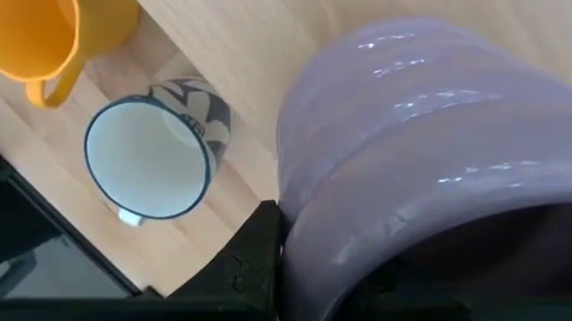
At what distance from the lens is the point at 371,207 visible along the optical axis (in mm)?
72

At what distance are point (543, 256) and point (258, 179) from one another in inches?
10.11

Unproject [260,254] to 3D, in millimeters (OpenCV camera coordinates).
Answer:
(-5, 18, 75)

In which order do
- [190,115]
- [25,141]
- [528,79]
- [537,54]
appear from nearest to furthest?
1. [528,79]
2. [537,54]
3. [190,115]
4. [25,141]

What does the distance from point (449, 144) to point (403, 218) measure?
0.056 feet

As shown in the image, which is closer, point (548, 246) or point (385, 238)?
point (385, 238)

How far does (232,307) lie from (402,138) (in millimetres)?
54

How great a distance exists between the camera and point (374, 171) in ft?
0.25

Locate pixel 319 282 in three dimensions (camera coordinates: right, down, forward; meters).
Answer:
(0.006, 0.022, 0.074)

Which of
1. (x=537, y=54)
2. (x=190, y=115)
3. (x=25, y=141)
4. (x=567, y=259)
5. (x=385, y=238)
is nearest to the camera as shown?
(x=385, y=238)

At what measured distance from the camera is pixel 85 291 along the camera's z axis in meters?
0.45

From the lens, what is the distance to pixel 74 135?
363mm

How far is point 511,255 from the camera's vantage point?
0.407 feet

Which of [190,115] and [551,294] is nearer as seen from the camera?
[551,294]

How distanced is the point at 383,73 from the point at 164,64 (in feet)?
0.84

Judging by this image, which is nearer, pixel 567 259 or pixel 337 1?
pixel 567 259

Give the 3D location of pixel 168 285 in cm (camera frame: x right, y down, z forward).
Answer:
(-12.9, 13.7, 42.4)

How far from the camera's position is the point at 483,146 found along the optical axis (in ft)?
0.23

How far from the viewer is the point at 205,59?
16.8 cm

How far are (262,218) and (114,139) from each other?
0.18 m

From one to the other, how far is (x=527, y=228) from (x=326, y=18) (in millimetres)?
100

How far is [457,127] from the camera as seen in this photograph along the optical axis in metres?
0.08

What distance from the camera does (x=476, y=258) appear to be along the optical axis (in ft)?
0.41
